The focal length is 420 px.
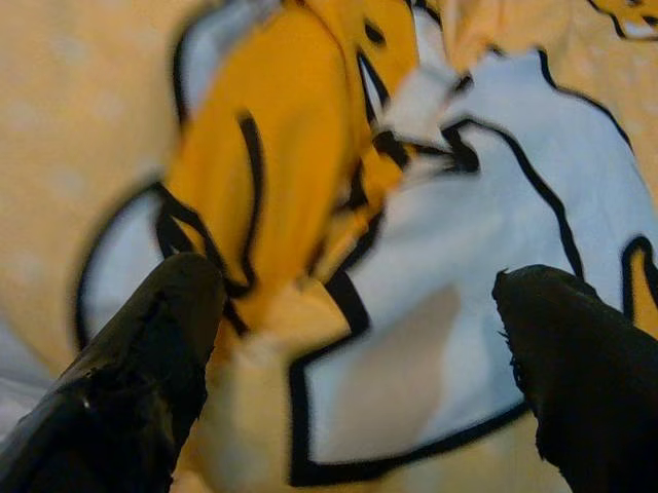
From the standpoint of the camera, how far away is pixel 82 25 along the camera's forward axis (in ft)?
0.497

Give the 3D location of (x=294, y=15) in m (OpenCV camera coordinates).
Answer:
(-0.013, -0.089, 0.162)

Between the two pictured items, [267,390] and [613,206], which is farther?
[613,206]

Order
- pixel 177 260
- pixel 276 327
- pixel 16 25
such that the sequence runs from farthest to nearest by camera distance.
pixel 16 25, pixel 276 327, pixel 177 260

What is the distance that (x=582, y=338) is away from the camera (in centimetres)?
7.2

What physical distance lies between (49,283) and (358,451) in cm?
10.8

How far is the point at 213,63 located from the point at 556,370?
146 millimetres

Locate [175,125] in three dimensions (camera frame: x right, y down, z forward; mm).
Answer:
(-53, -41, 146)

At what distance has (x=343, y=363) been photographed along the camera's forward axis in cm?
11.2

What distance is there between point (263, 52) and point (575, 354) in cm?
14.0

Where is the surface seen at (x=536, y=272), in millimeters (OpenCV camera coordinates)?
(48, 7, 95)

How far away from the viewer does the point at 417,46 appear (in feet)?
0.594

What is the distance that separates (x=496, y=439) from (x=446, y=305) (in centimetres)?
4.1

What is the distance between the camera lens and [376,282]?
0.385 ft

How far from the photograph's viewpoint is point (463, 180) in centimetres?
13.7

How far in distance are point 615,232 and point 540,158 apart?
1.60 inches

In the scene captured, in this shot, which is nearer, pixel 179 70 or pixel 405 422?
pixel 405 422

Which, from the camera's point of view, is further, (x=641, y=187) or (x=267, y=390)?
(x=641, y=187)

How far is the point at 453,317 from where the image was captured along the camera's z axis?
123 millimetres

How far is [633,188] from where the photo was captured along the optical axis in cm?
17.0

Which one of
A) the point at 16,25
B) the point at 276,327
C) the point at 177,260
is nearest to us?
the point at 177,260

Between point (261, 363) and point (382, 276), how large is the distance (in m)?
0.040

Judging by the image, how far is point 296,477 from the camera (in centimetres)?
10.5
